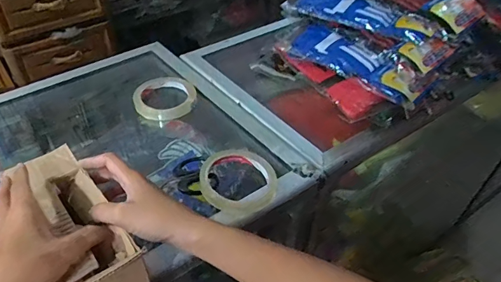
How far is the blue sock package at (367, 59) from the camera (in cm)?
64.0
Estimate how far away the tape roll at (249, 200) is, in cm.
50.5
